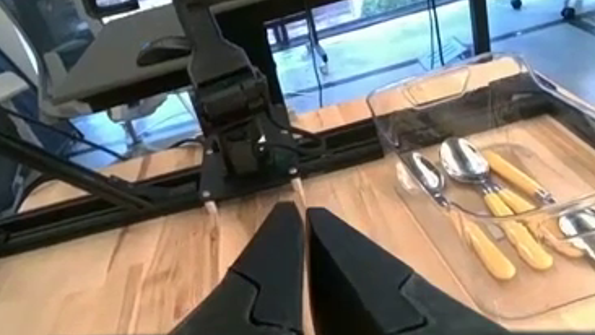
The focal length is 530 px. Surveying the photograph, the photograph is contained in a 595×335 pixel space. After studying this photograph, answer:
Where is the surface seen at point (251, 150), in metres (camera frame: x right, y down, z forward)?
(-0.056, -0.021, 0.629)

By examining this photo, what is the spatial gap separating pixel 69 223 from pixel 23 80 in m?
1.226

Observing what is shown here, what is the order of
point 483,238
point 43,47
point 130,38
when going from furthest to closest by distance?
1. point 43,47
2. point 130,38
3. point 483,238

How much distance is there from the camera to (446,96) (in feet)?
2.187

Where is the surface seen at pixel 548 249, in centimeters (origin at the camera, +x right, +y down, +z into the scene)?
(20.6, 6.7, 45.0)

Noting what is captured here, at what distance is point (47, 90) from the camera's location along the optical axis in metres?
2.087

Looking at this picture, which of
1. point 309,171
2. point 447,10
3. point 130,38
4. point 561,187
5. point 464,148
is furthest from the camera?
point 447,10

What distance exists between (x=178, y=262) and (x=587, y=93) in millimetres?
2255

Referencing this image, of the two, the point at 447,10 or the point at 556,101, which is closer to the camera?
the point at 556,101

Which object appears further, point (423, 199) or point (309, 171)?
point (309, 171)

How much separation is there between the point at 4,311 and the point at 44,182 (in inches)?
10.84

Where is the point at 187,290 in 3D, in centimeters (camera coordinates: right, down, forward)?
(-10.9, 12.1, 52.3)

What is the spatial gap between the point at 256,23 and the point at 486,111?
1.605 ft

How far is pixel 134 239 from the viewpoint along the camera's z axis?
2.037 ft

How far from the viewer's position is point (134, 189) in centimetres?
64.6

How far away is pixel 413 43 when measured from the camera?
314.7cm

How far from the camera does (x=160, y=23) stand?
4.192 ft

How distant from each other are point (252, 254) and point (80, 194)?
0.707m

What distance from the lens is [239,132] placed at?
619mm

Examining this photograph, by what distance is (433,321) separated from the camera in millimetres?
63

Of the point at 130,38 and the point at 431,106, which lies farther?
the point at 130,38

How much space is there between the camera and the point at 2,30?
306.9 cm

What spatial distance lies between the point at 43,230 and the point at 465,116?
0.549m
